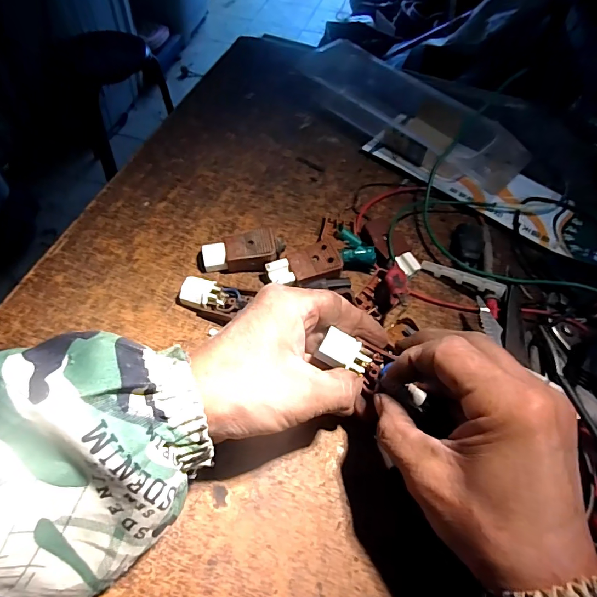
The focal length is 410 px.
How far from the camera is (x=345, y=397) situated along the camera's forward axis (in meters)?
0.227

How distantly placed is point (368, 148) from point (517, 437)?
33.9cm

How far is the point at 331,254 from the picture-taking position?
0.332m

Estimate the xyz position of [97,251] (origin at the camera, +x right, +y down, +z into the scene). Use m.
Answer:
(-0.168, -0.039, 0.334)

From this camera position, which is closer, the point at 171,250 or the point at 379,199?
the point at 171,250

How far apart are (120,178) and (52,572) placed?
0.320 m

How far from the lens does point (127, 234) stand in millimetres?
347

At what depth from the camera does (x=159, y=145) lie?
1.343 feet

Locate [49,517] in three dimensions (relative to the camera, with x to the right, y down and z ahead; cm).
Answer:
(-11.3, 9.9, 17.3)

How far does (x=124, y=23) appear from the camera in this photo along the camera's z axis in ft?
5.480

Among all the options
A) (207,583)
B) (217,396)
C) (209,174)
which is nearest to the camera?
(217,396)

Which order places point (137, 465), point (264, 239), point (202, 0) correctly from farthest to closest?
point (202, 0), point (264, 239), point (137, 465)

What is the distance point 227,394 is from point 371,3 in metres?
2.696

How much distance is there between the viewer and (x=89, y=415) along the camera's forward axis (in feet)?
0.560

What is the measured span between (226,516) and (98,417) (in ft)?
0.372

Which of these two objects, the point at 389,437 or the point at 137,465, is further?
the point at 389,437

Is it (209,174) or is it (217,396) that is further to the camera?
(209,174)

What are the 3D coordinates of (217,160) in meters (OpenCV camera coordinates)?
(-0.082, -0.137, 0.412)

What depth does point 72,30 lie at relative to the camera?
1.364m

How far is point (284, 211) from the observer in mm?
384

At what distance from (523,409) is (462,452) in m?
0.034

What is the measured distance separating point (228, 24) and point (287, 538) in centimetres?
284.2

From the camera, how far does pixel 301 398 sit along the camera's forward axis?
0.685 ft
